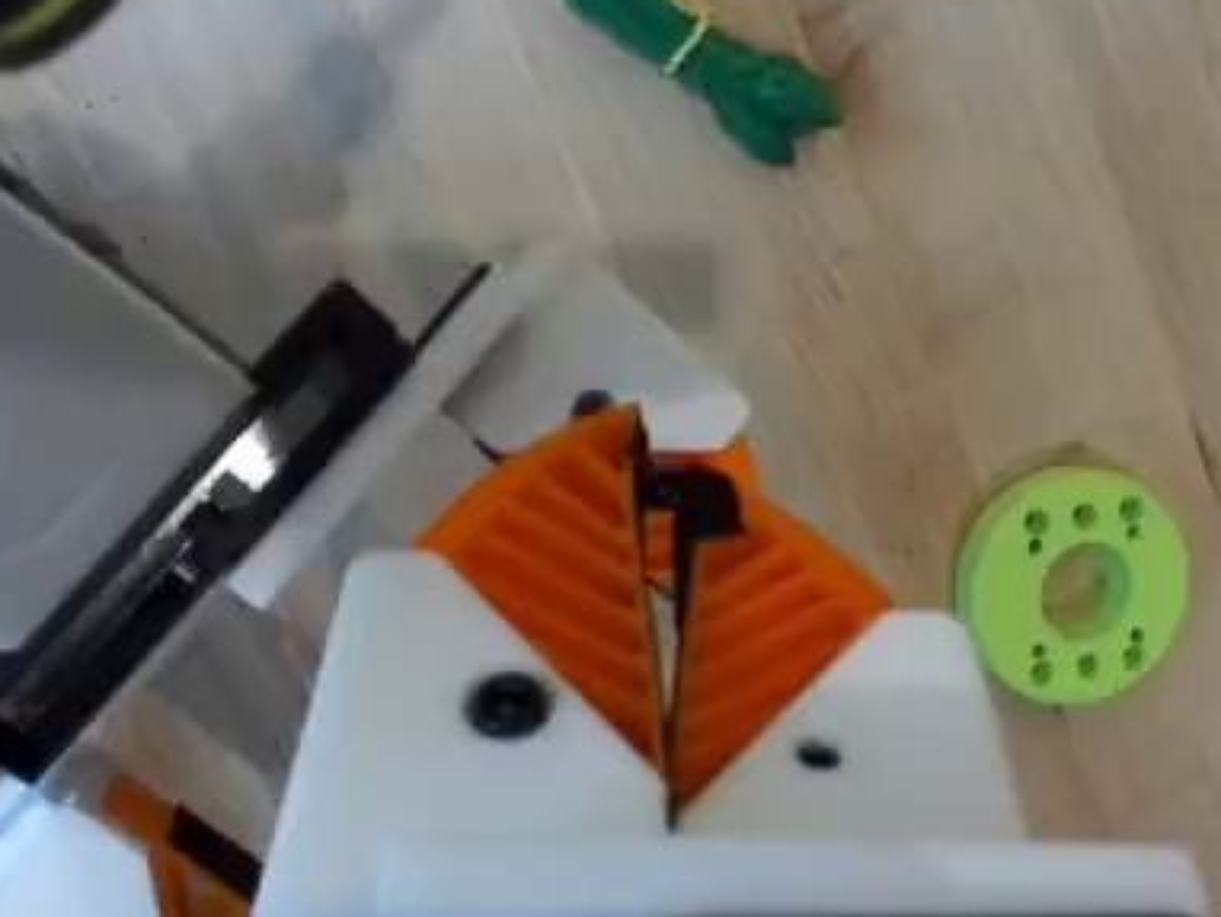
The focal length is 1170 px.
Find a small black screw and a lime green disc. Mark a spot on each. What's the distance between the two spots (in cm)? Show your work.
Small black screw: at (509, 710), depth ≈ 14.2 cm
Lime green disc: at (1069, 567), depth ≈ 44.5 cm
Difference in the image plane ≈ 17.8 cm
Depth difference = 44.5 - 14.2 = 30.3 cm
Straight-line distance = sqrt(difference in the image plane^2 + depth difference^2) = sqrt(17.8^2 + 30.3^2) = 35.1 cm
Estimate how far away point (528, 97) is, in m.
0.388
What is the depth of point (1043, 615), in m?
0.429
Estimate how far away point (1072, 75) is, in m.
0.427
